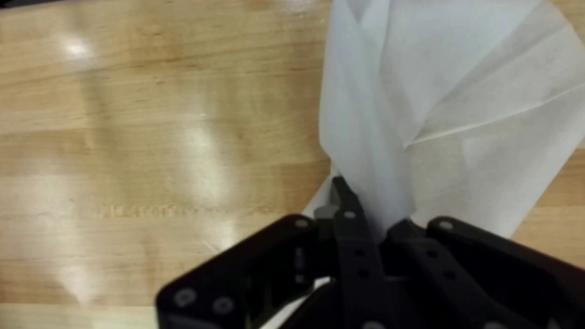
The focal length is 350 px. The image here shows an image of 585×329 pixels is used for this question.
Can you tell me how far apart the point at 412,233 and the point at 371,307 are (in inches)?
1.93

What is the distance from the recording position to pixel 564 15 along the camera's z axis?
0.158 meters

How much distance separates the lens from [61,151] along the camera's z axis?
7.90 inches

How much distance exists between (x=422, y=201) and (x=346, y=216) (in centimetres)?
6.4

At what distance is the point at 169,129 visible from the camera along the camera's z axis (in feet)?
0.621

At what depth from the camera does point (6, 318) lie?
0.711 ft

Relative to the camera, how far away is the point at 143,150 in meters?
0.192

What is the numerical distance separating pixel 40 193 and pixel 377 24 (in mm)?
213

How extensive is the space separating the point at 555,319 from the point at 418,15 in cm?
13.6

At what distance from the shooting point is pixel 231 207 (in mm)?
187

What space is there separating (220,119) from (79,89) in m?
0.085

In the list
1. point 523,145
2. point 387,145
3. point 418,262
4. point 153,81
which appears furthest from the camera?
point 153,81

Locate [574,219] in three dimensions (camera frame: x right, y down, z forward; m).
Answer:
(0.130, 0.025, 0.160)

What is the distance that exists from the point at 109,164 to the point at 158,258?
60 mm

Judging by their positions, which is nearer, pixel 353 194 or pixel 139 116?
pixel 353 194

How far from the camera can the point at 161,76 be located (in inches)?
7.39

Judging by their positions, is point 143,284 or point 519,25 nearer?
point 519,25

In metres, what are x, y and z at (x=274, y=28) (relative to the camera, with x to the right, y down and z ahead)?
(-0.009, -0.070, 0.177)

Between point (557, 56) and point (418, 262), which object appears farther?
point (557, 56)

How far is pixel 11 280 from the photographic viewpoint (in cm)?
21.3

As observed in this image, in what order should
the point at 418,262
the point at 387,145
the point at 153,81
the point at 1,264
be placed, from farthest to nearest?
the point at 1,264
the point at 153,81
the point at 387,145
the point at 418,262

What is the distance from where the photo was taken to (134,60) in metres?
0.190

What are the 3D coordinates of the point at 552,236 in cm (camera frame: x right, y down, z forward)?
(12.1, 3.4, 16.2)
